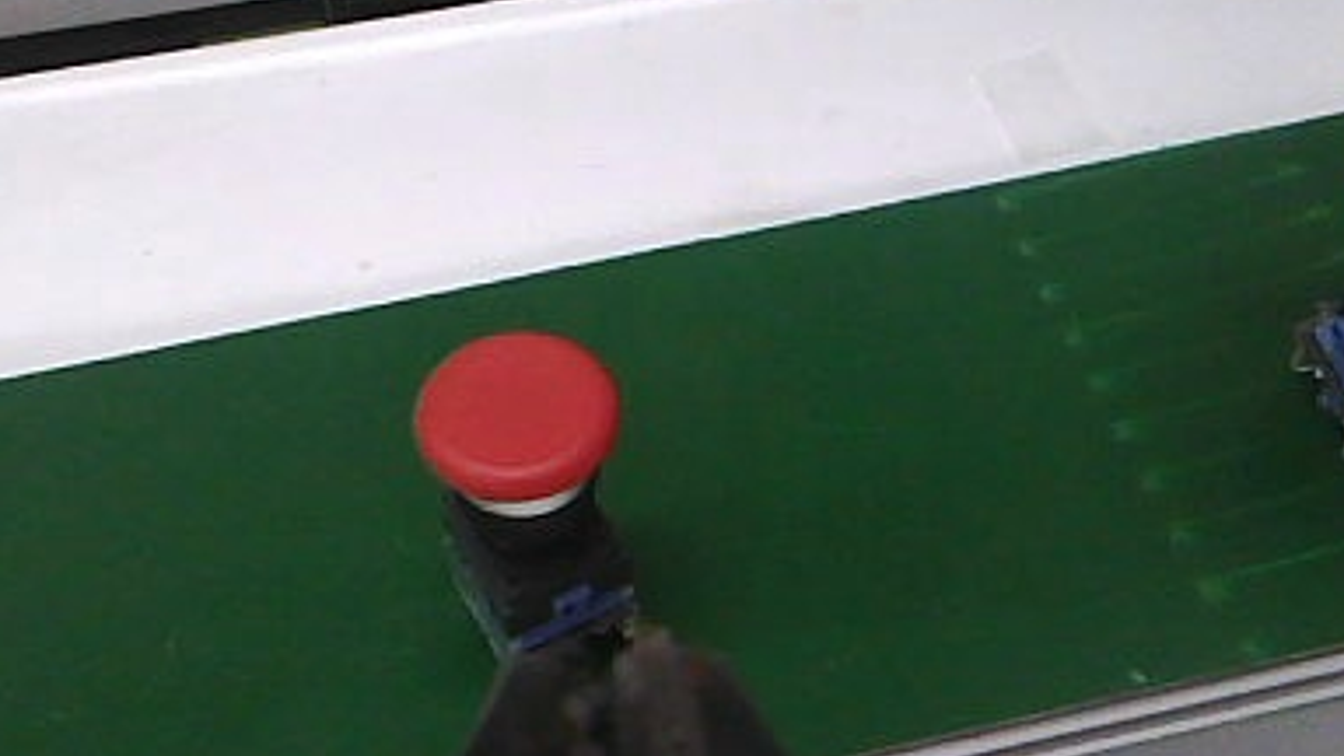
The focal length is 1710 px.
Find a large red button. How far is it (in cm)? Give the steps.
Position in the image: (516, 414)
Opposite edges: (418, 418), (617, 418)
Apparent size = 617 − 418 = 199 px
Physical size ≈ 3.6 cm
Distance from the camera = focal length × physical size / apparent size = 1710 × 3.6 / 199 = 30.9 cm
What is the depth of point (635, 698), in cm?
10.9
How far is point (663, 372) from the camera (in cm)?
41.1
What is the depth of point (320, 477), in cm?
39.7
